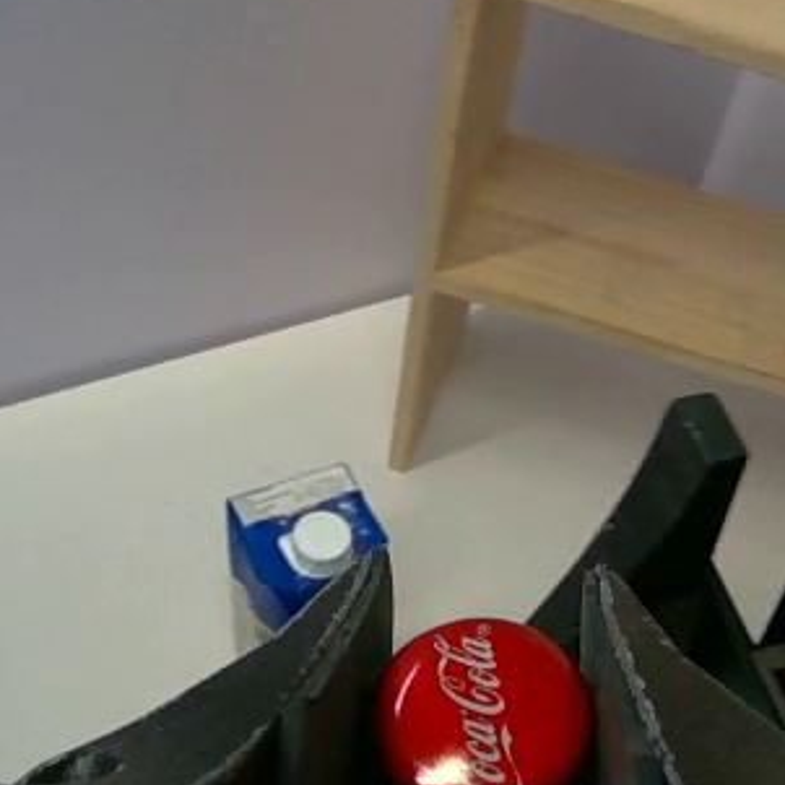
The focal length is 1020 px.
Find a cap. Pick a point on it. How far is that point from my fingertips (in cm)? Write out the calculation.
Where the fingertips would meet: pixel (493, 588), depth ≈ 14.9 cm
Cap: pixel (482, 721), depth ≈ 8.9 cm
Forward = object depth − fingertip depth = 8.9 − 14.9 = -6.0 cm
Right of the fingertips ≈ 0.1 cm
Down from the fingertips ≈ 0.4 cm
Distance = √(forward² + right² + down²) = √((-6.0)² + 0.1² + 0.4²) = 6.0 cm
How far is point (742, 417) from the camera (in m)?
0.984
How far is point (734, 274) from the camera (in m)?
0.764
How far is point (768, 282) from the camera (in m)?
0.767
